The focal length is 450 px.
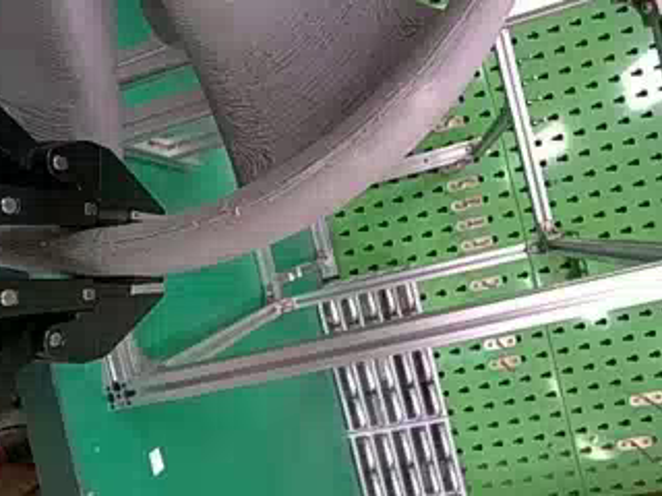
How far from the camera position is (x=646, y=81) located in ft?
3.270

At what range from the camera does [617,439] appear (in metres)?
1.030

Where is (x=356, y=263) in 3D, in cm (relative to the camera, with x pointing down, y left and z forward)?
(3.9, -6.6, 113.3)

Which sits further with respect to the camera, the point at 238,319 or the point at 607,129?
the point at 607,129

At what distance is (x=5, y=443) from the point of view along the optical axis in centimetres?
76.2

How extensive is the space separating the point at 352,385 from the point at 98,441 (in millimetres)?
724

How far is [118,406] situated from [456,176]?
92.8 centimetres

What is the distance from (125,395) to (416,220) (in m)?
0.872

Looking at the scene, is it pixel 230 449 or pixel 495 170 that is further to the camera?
pixel 495 170

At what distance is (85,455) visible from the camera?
0.981 feet

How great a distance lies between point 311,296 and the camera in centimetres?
70.9

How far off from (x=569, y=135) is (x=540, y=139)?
0.216ft

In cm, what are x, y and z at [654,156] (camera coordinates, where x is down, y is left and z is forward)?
(-21.3, -74.6, 100.0)

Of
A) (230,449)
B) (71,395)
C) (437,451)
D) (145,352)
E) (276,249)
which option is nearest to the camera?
(71,395)

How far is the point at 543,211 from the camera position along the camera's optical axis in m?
0.621

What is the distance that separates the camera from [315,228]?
3.659 feet

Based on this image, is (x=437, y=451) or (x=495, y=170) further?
(x=495, y=170)

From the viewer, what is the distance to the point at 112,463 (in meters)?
0.320

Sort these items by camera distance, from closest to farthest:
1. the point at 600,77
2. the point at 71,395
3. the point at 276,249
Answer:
the point at 71,395
the point at 276,249
the point at 600,77

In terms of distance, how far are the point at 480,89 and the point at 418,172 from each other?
0.245m

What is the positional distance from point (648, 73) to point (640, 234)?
1.214 feet

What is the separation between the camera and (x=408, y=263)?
1.110 m

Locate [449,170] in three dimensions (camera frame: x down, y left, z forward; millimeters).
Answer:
(-189, -290, 1082)
